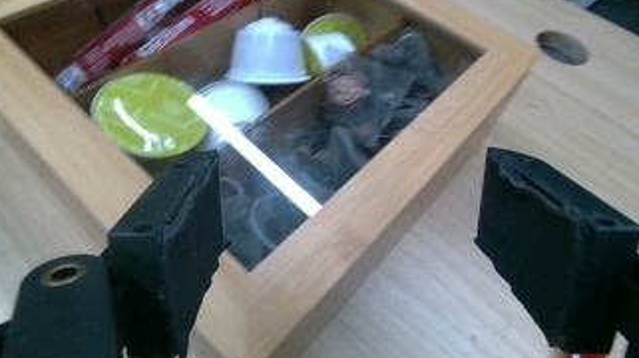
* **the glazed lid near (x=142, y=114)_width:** 0.041 m
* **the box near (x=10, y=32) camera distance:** 0.230 m
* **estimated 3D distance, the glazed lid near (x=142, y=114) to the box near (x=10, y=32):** 0.097 m
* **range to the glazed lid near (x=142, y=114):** 0.204 m
